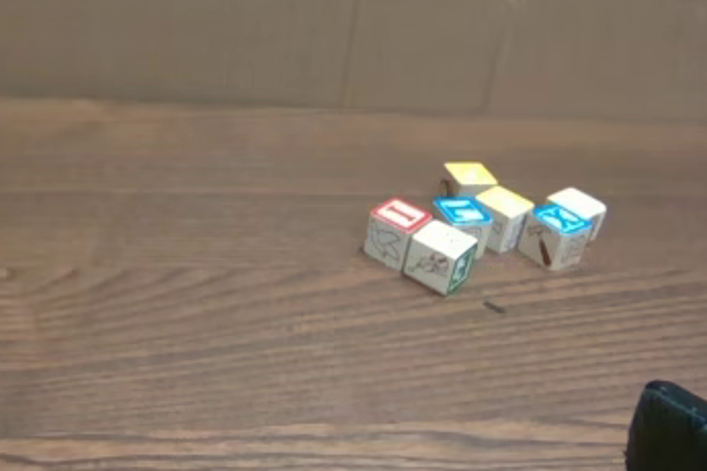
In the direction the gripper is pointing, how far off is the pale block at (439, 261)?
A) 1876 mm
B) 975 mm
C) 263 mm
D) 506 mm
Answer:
C
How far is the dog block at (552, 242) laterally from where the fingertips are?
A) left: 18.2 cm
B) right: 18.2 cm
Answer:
B
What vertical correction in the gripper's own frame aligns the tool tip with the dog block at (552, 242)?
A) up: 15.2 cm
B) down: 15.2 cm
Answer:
B
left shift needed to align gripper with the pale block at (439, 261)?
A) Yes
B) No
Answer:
B
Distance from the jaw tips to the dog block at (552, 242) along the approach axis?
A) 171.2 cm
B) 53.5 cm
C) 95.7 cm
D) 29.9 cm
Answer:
D
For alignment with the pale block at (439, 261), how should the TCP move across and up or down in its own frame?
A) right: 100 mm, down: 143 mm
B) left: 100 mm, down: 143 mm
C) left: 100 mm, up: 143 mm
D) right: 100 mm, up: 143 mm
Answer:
A
